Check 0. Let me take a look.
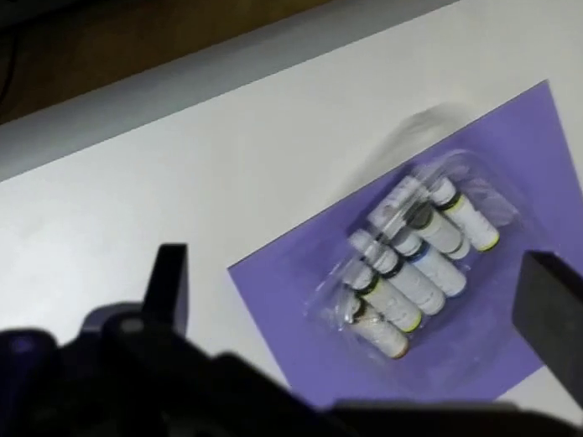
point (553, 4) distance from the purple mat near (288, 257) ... 31.7 centimeters.
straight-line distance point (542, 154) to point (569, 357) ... 47.6 centimeters.
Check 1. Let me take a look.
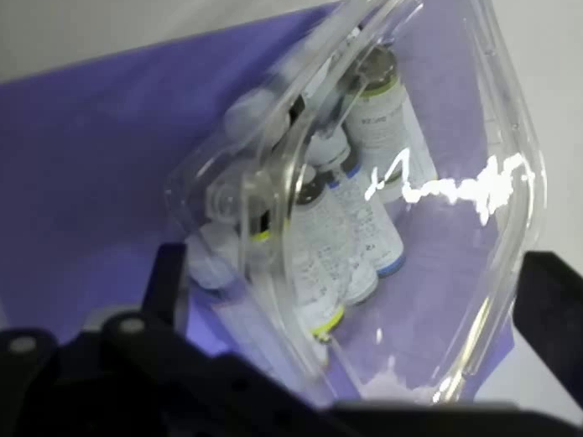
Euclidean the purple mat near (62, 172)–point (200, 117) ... 6.2 centimeters.
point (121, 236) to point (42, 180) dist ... 3.5 centimeters.
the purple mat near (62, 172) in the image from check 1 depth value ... 19.2 centimeters.
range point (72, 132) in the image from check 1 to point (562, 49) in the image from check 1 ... 46.6 centimeters.
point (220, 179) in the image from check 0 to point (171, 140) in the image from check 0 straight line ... 4.8 centimeters.
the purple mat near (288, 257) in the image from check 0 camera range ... 50.6 centimeters.
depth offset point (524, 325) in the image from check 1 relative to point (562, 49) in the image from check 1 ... -37.3 centimeters.
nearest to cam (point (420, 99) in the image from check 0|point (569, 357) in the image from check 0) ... Point (569, 357) in the image from check 0.
